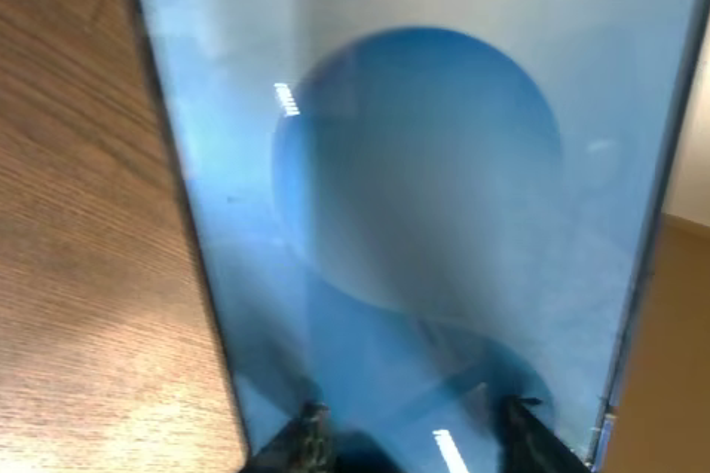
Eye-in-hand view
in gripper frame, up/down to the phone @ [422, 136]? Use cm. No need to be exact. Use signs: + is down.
-6
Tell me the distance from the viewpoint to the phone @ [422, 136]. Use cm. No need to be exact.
8
